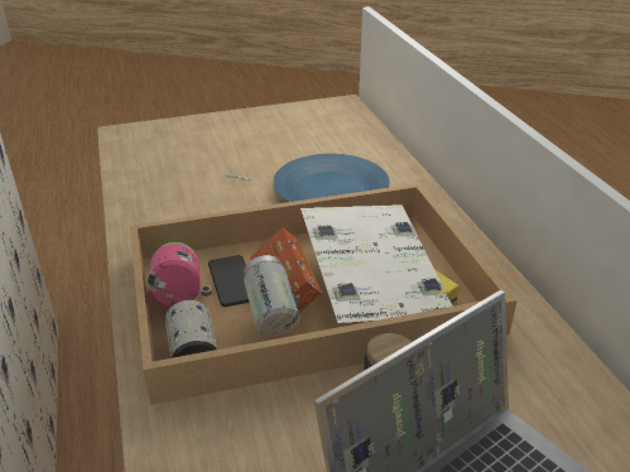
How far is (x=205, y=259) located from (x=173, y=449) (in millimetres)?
456

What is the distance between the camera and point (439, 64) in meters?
1.497

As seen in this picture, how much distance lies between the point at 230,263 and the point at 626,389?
0.712 meters

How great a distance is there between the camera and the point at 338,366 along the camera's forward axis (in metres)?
1.060

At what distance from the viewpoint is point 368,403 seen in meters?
0.787

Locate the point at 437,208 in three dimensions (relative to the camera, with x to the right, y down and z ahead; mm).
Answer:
(241, -53, 1322)

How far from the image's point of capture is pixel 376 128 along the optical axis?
180.8 centimetres

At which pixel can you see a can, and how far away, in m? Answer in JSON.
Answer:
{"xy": [190, 328], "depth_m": 1.025}

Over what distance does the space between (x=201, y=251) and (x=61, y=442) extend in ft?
2.725

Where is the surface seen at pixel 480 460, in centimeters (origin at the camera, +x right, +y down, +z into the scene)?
(22.5, 30.5, 90.3)

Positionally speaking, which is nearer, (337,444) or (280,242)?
(337,444)

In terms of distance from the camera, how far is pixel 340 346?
103.6 cm

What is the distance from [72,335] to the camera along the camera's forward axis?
2.123m

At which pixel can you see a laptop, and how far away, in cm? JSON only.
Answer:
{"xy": [457, 460], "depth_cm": 90.2}

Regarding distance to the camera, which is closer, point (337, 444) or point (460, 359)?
point (337, 444)

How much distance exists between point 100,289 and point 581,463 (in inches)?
70.97

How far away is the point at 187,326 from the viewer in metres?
1.030

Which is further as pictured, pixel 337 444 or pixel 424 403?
pixel 424 403

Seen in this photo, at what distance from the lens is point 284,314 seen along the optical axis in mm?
1039

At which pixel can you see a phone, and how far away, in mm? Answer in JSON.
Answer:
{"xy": [229, 280], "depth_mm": 1233}
